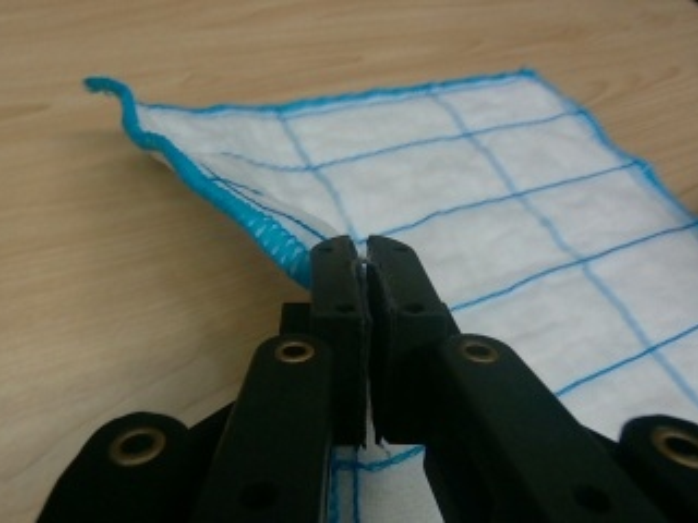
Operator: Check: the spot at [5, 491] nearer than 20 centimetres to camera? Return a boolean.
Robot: True
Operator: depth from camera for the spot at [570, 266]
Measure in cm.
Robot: About 22.4 centimetres.
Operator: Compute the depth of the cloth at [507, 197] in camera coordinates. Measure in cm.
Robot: Approximately 24.4 centimetres.
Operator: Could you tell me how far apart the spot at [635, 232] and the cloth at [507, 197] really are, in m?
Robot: Somewhere around 0.068 metres.
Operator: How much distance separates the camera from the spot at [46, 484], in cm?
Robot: Somewhere near 12.6 centimetres.
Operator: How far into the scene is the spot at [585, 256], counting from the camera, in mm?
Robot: 230 millimetres from the camera.
